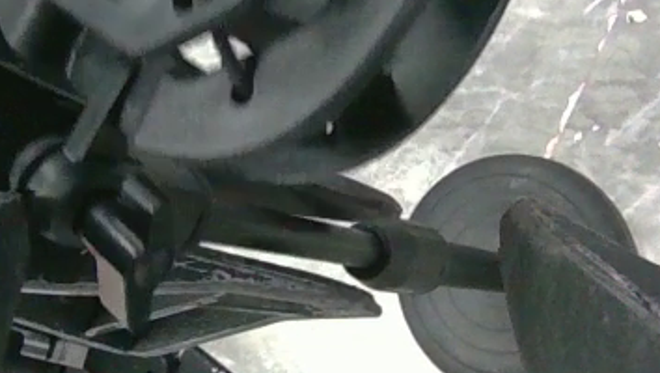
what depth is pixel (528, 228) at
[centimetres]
The depth is 13.3 centimetres.
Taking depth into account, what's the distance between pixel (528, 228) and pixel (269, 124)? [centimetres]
Just about 4.7 centimetres.
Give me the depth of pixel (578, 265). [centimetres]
Somewhere near 11.1 centimetres.
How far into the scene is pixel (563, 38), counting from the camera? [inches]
15.1 inches or so.
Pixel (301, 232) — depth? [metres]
0.207 metres or so.
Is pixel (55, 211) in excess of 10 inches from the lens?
No.
